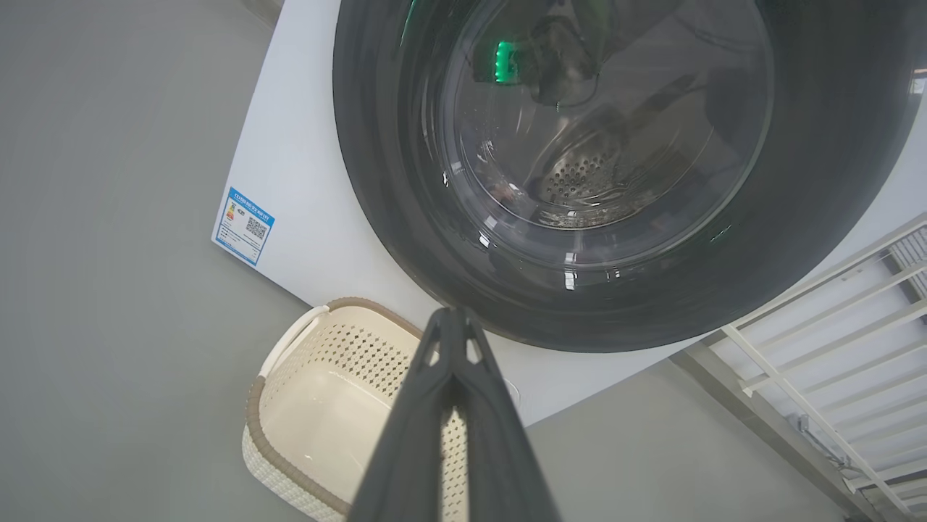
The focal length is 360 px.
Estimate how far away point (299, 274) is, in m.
0.526
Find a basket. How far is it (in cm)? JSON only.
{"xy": [336, 365], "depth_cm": 52.8}
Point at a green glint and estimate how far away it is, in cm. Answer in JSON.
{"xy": [503, 51], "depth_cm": 34.5}
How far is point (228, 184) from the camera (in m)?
0.477
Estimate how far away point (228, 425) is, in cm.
41.5
